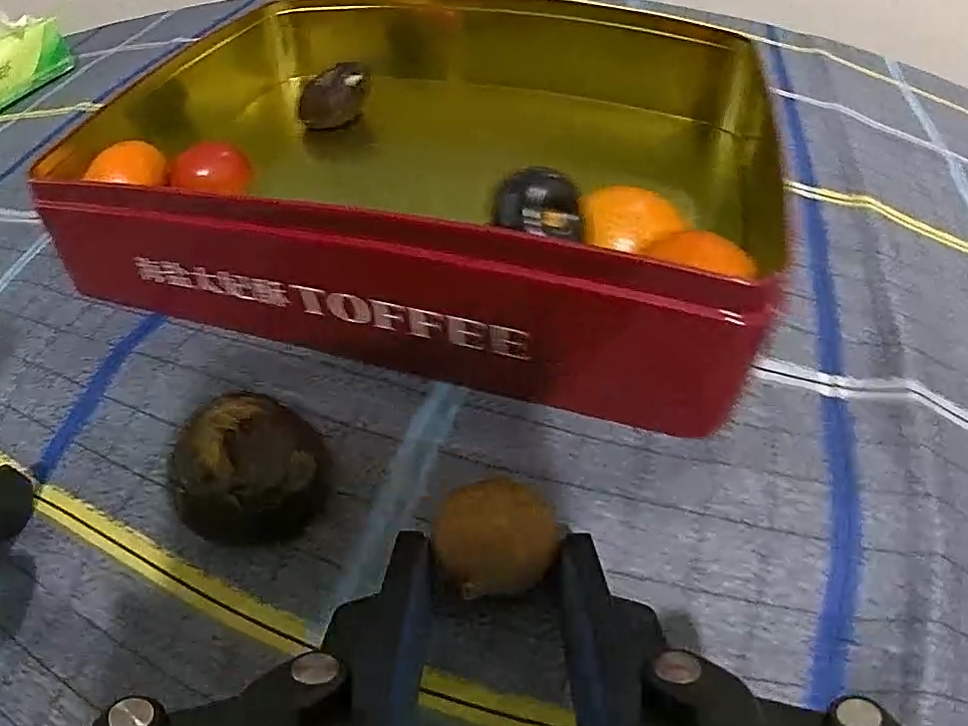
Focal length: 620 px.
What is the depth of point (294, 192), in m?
0.217
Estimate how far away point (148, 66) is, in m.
0.339
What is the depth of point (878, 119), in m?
0.281
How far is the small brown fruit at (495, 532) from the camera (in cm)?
11.9
